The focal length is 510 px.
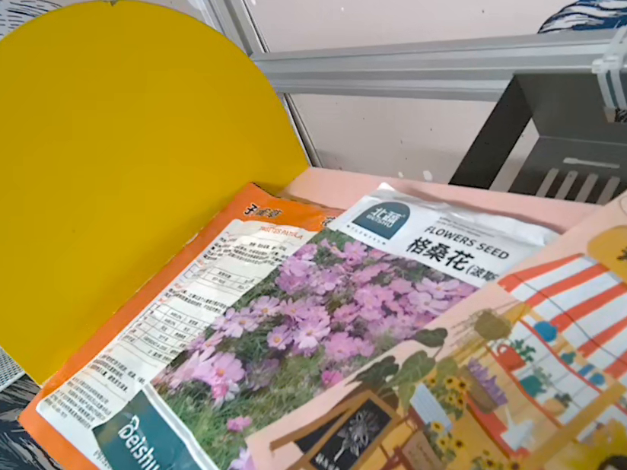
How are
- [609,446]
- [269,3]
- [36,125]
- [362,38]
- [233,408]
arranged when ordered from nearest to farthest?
[609,446]
[233,408]
[36,125]
[362,38]
[269,3]

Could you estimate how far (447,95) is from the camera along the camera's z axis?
41.1 cm

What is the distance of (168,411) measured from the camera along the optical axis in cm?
19.6

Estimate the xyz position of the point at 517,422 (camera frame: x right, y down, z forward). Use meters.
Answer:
(0.059, 0.051, 0.139)

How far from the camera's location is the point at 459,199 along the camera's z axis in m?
0.250

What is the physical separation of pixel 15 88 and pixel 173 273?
0.107 metres

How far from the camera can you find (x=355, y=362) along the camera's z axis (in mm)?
176

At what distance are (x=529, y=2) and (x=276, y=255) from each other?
10.30 inches

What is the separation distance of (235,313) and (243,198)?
4.54 inches

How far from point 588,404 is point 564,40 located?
0.252 m

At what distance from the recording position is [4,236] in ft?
0.844

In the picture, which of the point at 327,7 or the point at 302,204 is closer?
the point at 302,204

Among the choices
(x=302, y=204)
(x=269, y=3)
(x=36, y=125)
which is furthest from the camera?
(x=269, y=3)

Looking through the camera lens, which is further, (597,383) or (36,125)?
(36,125)

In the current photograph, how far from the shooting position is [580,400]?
13.6 centimetres

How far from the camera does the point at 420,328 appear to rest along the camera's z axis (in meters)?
0.178

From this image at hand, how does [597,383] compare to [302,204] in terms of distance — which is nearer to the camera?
[597,383]

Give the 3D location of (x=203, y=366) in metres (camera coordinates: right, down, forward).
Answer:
(-0.042, 0.049, 0.206)

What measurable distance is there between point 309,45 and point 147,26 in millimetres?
321

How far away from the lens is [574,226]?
0.202 metres

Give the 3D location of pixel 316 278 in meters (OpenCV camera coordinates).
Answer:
(0.003, 0.018, 0.227)

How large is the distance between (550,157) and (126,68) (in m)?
0.265

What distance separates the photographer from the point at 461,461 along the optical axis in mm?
137
